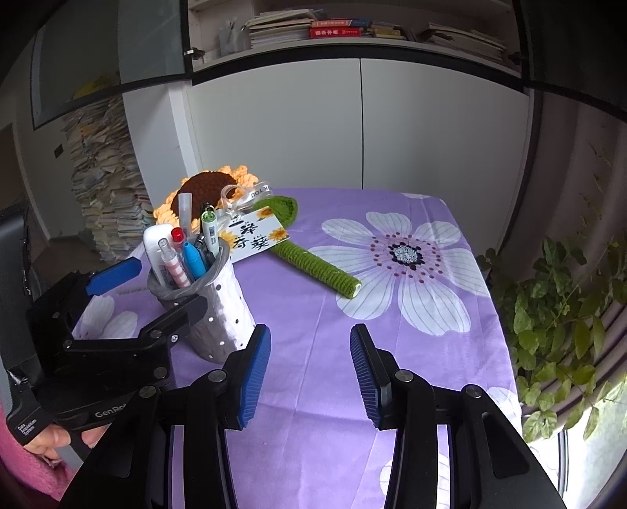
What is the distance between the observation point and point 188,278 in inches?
5.92

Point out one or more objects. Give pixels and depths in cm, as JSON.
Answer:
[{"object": "green-clipped marker", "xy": [209, 227], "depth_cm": 14.5}, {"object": "blue pen", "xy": [194, 260], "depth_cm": 14.3}]

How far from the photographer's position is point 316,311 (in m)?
0.247

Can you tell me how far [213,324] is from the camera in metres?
0.172

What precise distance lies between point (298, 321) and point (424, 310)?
13.3 centimetres

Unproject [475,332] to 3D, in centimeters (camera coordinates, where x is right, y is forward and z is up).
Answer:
(17.0, 20.3, -6.7)

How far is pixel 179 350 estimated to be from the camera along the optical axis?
0.703ft

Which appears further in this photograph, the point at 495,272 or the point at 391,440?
the point at 495,272

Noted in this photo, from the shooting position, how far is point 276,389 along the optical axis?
0.184m

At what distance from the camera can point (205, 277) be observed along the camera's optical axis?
0.497ft

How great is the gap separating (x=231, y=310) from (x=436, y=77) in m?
0.681

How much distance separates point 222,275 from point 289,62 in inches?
24.64

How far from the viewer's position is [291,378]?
192 millimetres

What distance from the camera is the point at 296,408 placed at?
0.170 meters

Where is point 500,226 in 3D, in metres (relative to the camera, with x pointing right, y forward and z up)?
(0.645, 0.634, 0.143)

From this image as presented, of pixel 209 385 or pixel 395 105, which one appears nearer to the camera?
pixel 209 385

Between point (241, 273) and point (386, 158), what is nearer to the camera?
point (241, 273)

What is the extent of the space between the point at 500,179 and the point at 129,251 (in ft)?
5.741
